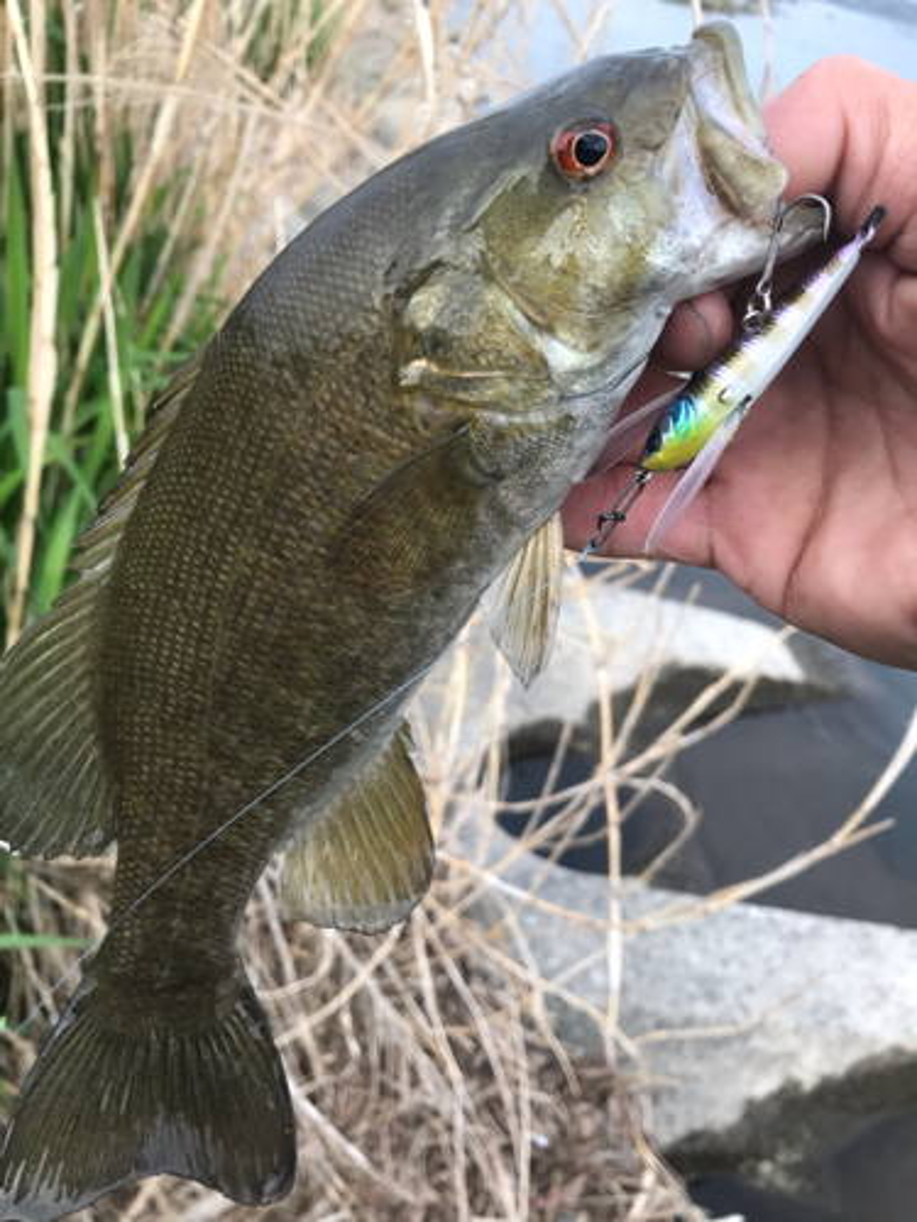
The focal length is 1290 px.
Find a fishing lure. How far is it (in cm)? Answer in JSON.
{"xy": [725, 387], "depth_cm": 24.2}
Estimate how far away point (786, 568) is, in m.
0.330
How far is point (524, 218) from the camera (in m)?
0.239
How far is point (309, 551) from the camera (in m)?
0.251
